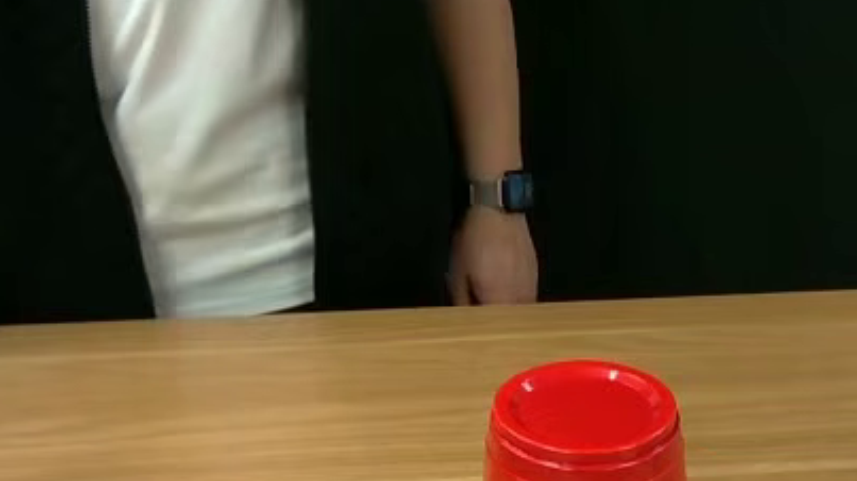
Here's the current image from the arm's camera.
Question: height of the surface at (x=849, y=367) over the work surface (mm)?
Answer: 0mm

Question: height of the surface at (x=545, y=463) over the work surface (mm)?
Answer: 111mm

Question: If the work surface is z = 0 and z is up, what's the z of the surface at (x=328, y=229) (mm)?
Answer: 51mm

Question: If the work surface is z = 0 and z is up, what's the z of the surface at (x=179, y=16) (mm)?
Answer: 221mm

